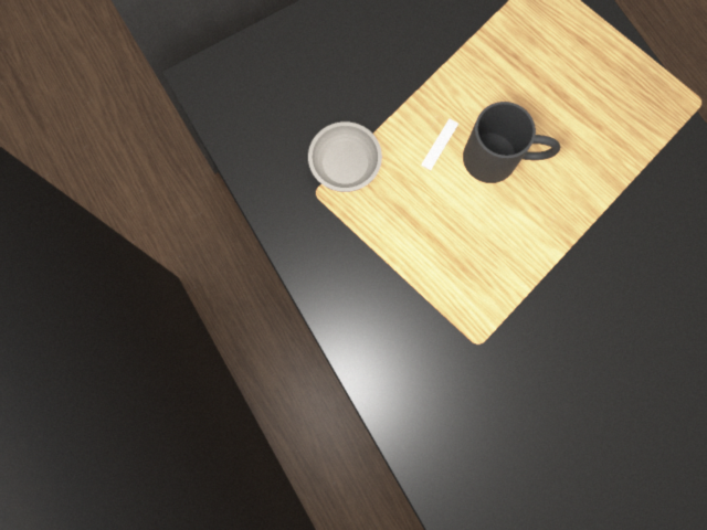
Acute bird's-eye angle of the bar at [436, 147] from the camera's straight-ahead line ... 30°
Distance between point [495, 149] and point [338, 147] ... 7.4 inches
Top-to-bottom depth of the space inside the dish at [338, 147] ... 0.8 inches
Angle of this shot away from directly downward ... 12°
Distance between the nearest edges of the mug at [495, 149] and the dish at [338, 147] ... 3.8 inches
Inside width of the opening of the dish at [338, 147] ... 3.0 inches
